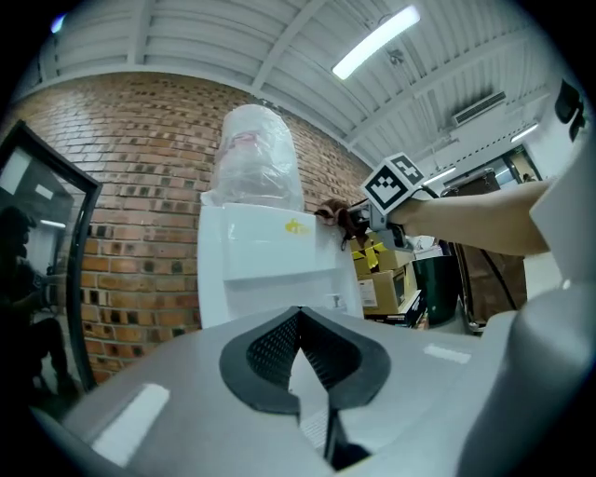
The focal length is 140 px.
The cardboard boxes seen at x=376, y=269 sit 685 millimeters from the camera.
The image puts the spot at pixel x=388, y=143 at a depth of 2121 millimeters.
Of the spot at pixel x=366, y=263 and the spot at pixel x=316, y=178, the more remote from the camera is the spot at pixel x=316, y=178.
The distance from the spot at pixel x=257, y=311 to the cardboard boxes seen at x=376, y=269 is 700 millimeters.
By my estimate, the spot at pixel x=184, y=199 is 489 millimeters from the camera.
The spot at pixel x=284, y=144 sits 348 millimeters from the camera.
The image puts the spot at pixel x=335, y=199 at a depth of 321 millimeters.
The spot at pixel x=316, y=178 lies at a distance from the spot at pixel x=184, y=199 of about 922 millimeters.
